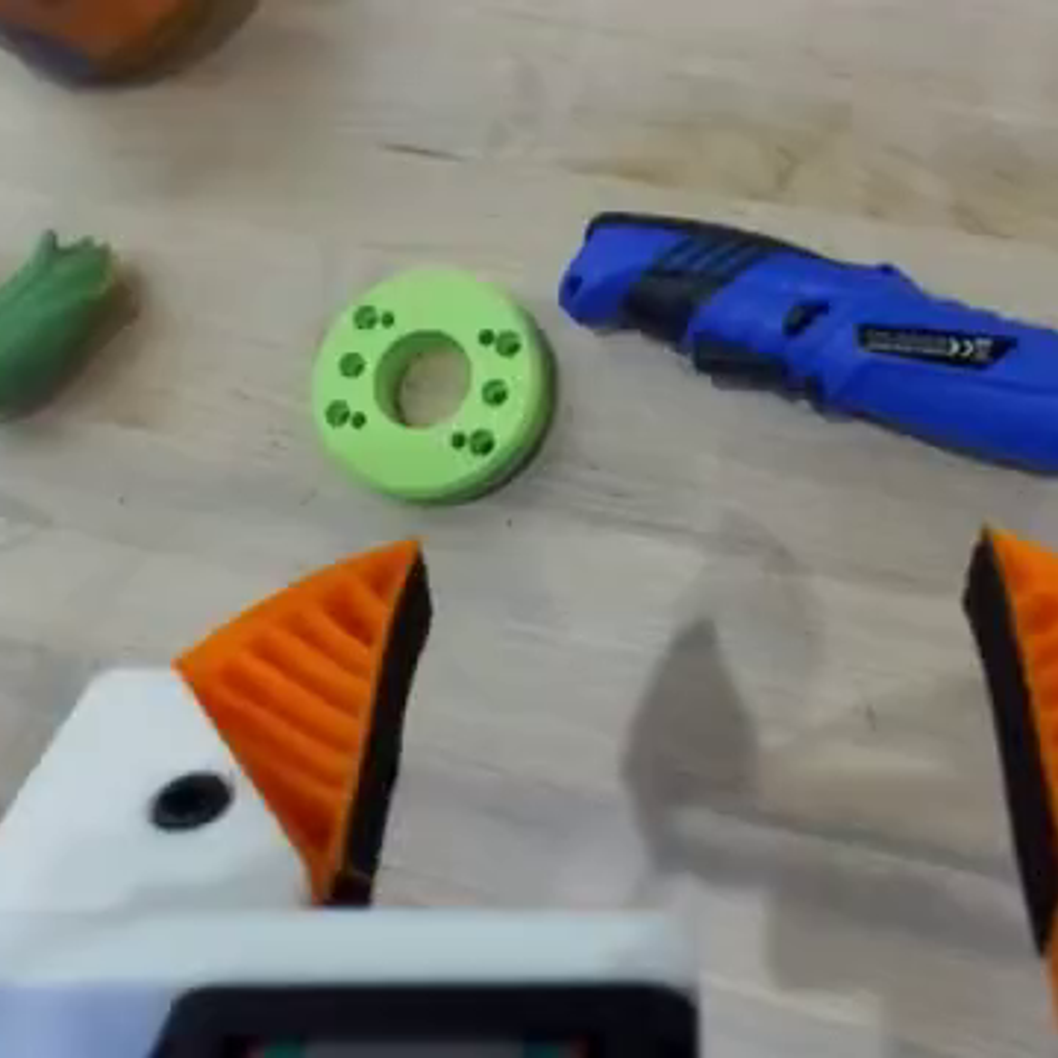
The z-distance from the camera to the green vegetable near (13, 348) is 16.4 inches.
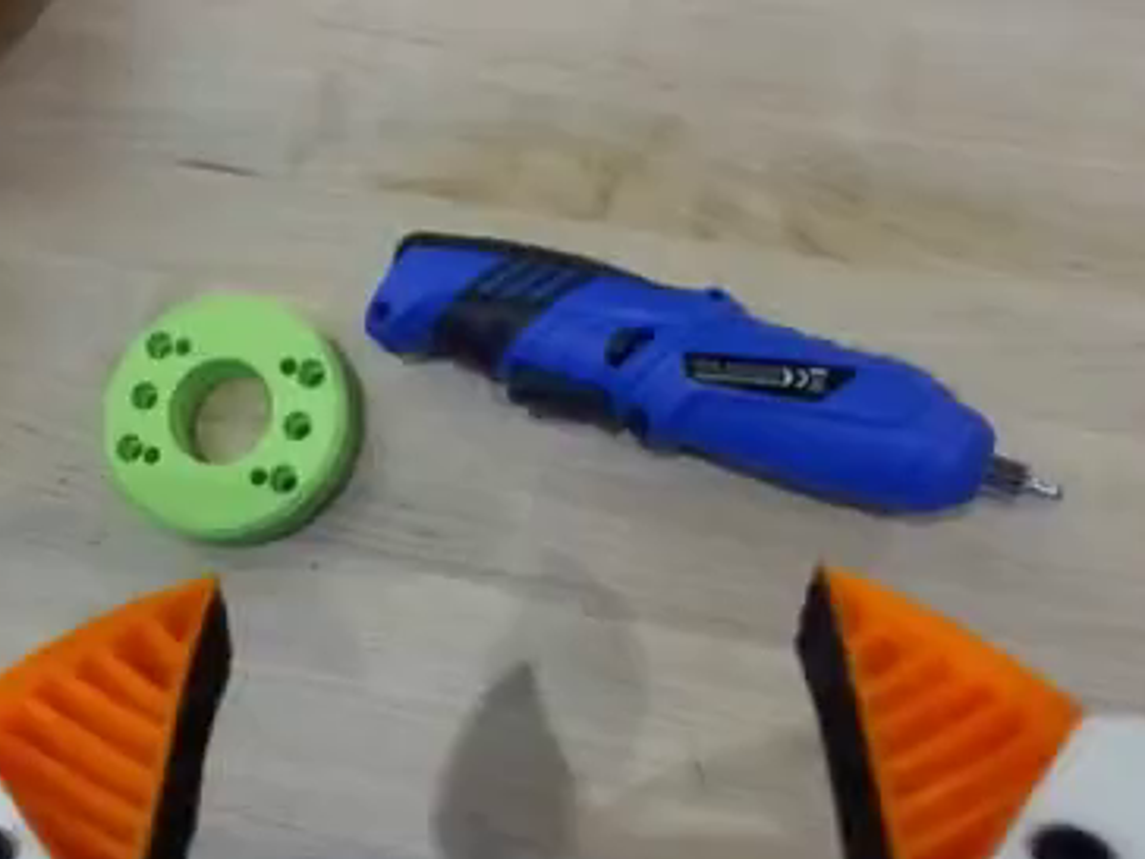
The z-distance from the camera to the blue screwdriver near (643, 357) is 14.2 inches.
